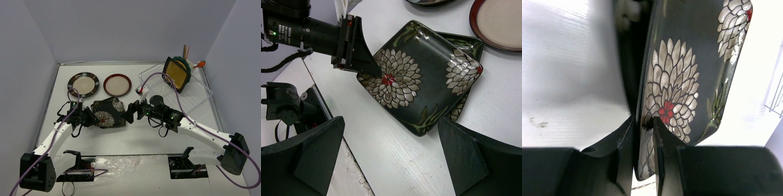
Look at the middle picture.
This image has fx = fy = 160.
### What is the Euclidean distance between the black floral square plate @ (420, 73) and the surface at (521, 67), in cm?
19.0 cm

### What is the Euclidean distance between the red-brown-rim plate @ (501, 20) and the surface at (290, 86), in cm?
50.6 cm

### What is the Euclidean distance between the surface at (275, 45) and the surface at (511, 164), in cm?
32.7 cm

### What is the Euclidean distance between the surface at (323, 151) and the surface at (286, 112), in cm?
32.3 cm

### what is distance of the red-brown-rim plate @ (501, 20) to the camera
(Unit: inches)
13.3 in

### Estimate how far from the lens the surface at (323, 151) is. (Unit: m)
0.105 m

